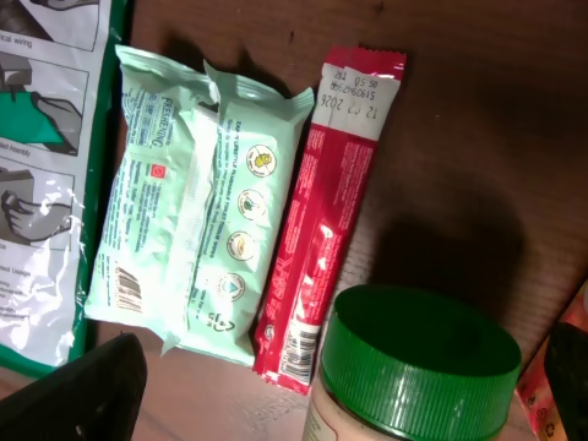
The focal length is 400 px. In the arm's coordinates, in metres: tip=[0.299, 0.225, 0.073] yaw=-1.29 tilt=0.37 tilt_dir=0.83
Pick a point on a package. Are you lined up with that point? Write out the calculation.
Package: at (360, 71)
Where the gripper would land: (358, 315)
Offset right in the image ≈ -0.005 m
Offset up in the image ≈ 0.086 m
Image right, in the arm's axes = (cos(yaw), sin(yaw)) = (cos(-1.29), sin(-1.29)) = (0.277, -0.961)
Image up, in the arm's axes = (-sin(yaw), cos(yaw)) = (0.961, 0.277)
Move = offset right × image right + offset up × image up = -0.005 × (0.277, -0.961) + 0.086 × (0.961, 0.277) = (0.081, 0.029) m
Goal = tip + move = (0.299, 0.225) + (0.081, 0.029) = (0.380, 0.254) m
Distance to move = √(0.081² + 0.029²) = 0.086 m
Lined up (within 0.02 m)? 0.086 ≥ 0.02, so no
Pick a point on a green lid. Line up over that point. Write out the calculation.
Green lid: at (420, 360)
Where the gripper would land: (358, 315)
Offset right in the image ≈ 0.021 m
Offset up in the image ≈ -0.007 m
Image right, in the arm's axes = (cos(yaw), sin(yaw)) = (cos(-1.29), sin(-1.29)) = (0.277, -0.961)
Image up, in the arm's axes = (-sin(yaw), cos(yaw)) = (0.961, 0.277)
Move = offset right × image right + offset up × image up = 0.021 × (0.277, -0.961) + (-0.007) × (0.961, 0.277) = (-0.001, -0.022) m
Goal = tip + move = (0.299, 0.225) + (-0.001, -0.022) = (0.298, 0.203) m
Distance to move = √((-0.001)² + (-0.022)²) = 0.022 m
Lined up already (within 0.02 m)? 0.022 ≥ 0.02, so no
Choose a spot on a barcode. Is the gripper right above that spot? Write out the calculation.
Barcode: at (129, 292)
Where the gripper would land: (358, 315)
Offset right in the image ≈ -0.106 m
Offset up in the image ≈ -0.007 m, ignoring height (the point only appears above the landing spot because of the viewpoint)
Image right, in the arm's axes = (cos(yaw), sin(yaw)) = (cos(-1.29), sin(-1.29)) = (0.277, -0.961)
Image up, in the arm's axes = (-sin(yaw), cos(yaw)) = (0.961, 0.277)
Move = offset right × image right + offset up × image up = -0.106 × (0.277, -0.961) + (-0.007) × (0.961, 0.277) = (-0.036, 0.100) m
Goal = tip + move = (0.299, 0.225) + (-0.036, 0.100) = (0.263, 0.325) m
Distance to move = √((-0.036)² + 0.100²) = 0.106 m
Lined up (within 0.02 m)? 0.106 ≥ 0.02, so no
